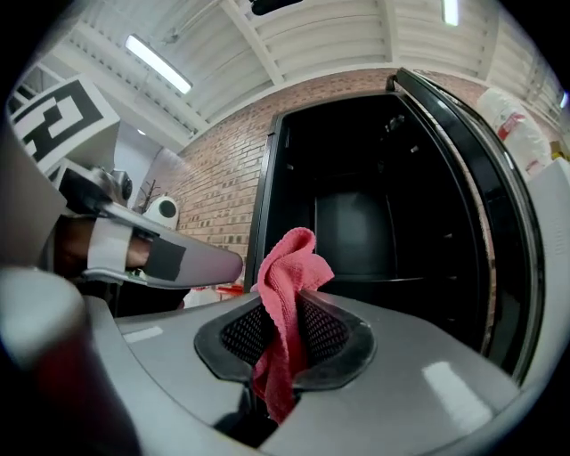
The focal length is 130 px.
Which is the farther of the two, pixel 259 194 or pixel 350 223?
pixel 350 223

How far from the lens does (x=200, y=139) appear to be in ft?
5.44

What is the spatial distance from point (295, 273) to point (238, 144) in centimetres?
131.3

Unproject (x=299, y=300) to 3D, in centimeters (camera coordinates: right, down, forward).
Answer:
(1.0, 6.0, 9.8)

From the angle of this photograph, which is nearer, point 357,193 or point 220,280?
point 220,280

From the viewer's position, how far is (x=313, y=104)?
0.950 ft

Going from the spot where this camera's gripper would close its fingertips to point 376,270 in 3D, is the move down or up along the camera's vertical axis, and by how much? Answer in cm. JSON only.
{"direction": "down", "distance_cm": 9.9}

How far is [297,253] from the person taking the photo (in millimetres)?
106

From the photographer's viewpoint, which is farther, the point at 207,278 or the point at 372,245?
the point at 372,245

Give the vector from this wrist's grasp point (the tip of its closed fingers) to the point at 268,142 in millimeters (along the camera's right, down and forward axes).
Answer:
(-39, -254, 192)

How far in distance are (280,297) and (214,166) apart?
138.4 cm

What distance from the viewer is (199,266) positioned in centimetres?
7.1

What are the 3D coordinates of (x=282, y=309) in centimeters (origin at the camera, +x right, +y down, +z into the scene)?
(-0.4, 6.3, 9.0)

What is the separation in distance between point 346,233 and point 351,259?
0.307 feet

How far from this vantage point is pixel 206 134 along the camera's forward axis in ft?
5.35

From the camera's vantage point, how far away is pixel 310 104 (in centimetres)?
29.4

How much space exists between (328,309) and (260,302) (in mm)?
43

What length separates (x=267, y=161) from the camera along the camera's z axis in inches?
10.77

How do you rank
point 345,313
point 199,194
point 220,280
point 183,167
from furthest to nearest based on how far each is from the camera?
point 183,167 > point 199,194 > point 220,280 > point 345,313

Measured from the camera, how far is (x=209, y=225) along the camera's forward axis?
2.928ft

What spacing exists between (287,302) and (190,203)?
142.6 cm

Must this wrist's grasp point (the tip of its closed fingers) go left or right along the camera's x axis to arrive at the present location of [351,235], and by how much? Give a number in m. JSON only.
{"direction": "right", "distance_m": 0.235}

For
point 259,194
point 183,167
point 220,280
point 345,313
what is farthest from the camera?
point 183,167

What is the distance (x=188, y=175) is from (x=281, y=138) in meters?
1.64

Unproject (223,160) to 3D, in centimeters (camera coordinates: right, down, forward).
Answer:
(-58.7, -58.0, 109.4)

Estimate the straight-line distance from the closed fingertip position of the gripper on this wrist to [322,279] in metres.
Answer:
0.04

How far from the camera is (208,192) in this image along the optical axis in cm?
102.6
